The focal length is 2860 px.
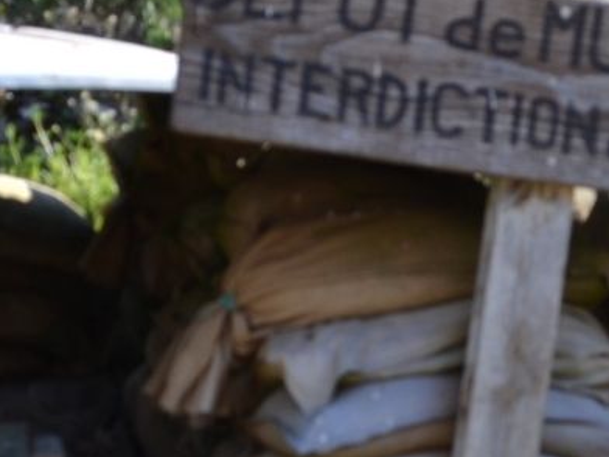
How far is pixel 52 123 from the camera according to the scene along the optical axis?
903 cm

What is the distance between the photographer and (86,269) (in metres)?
6.81

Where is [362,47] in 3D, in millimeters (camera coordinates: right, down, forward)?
(96, -299, 4740)

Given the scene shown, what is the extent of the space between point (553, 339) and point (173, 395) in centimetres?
77

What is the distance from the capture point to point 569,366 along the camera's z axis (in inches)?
211

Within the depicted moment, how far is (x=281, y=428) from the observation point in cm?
522

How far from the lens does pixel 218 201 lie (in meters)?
5.92

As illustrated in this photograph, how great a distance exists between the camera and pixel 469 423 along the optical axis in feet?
16.7

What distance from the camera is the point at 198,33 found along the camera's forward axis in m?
4.68

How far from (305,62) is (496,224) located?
489mm

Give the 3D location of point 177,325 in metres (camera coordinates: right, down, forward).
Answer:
(-0.27, 0.21, 6.06)

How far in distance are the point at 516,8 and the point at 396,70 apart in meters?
0.23

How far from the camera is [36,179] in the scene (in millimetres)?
8550

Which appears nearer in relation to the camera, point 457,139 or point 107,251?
point 457,139

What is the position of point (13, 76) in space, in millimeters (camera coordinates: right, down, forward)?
(-499, -259, 4892)

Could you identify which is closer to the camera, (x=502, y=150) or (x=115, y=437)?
(x=502, y=150)

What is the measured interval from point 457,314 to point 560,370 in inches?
10.4

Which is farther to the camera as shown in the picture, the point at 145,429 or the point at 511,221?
the point at 145,429

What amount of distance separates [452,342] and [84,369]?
2.07 metres

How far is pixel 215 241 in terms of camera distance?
5.81 metres

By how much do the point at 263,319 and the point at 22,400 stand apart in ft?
6.07
